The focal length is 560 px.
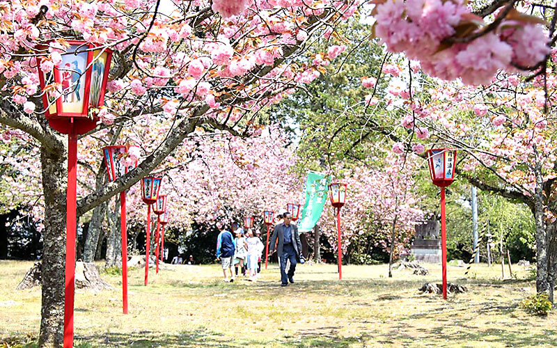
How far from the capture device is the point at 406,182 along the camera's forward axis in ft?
49.5

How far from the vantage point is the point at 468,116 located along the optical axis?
1012 cm

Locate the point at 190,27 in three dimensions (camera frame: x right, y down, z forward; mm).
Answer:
(-613, -1020, 3932)

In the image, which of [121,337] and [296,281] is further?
[296,281]

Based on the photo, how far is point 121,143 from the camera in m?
13.2

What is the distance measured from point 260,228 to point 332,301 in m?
16.9

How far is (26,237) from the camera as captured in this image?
28562 mm

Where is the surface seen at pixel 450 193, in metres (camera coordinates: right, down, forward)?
(9.08, 1.05, 29.88)

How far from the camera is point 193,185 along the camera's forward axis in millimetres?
24062

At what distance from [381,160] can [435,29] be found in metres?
10.9

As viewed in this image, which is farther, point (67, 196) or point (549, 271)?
point (549, 271)

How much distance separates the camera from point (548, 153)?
7730 mm

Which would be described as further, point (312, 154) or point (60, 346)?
point (312, 154)

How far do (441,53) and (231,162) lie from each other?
2271cm

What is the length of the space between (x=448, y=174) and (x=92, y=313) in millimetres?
5824

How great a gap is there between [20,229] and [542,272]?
86.9ft

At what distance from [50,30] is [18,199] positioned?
647 inches

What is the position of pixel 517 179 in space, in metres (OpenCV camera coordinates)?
(3.35, 0.07, 7.92)

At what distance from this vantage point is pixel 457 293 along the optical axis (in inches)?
369

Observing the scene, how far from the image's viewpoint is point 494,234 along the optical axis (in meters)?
20.0

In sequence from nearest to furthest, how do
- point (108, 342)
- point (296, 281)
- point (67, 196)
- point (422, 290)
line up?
point (67, 196), point (108, 342), point (422, 290), point (296, 281)

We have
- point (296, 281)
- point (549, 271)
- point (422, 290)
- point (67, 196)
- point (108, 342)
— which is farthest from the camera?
point (296, 281)

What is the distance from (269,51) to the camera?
3955 millimetres
